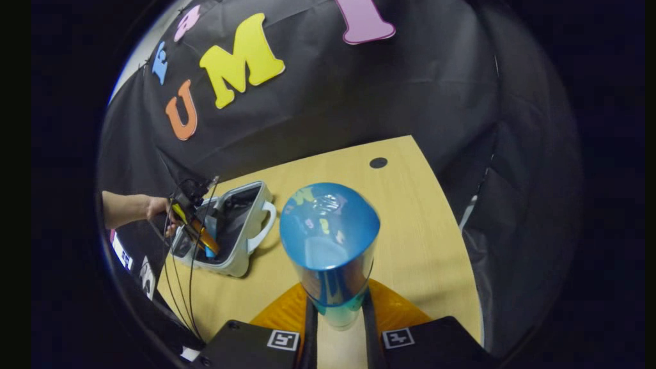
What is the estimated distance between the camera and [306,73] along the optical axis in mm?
630

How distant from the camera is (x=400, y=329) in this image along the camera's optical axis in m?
0.070

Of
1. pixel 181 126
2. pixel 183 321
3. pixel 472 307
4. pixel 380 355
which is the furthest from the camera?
pixel 181 126

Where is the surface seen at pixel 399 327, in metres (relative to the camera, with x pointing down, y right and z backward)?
(0.078, 0.035, -0.076)

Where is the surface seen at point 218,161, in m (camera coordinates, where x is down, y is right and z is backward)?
(-0.127, -0.490, -0.850)

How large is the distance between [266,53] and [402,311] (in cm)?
83.5

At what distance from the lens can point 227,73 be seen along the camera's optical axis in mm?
634

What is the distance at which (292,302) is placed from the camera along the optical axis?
0.105m

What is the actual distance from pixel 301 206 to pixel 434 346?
0.289 feet

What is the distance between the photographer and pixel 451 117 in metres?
0.658

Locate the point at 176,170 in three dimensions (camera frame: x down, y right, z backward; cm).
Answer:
(-9.8, -73.8, -83.4)

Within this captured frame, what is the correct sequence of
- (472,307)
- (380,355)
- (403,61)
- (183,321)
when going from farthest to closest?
(403,61) → (183,321) → (472,307) → (380,355)

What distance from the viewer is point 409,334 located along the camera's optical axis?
0.064 meters

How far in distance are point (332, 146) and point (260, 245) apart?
1.615 feet

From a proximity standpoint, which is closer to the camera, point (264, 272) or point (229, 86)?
point (264, 272)

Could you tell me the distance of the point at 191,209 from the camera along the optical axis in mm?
423

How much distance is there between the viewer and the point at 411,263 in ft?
1.147

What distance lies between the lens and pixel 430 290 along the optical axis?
290 millimetres

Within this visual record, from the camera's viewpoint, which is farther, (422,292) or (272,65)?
(272,65)

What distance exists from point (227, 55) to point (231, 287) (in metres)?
0.892

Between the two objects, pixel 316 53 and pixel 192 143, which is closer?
pixel 316 53

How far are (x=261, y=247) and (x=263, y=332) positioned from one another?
0.505 m

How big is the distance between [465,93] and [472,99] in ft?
0.135
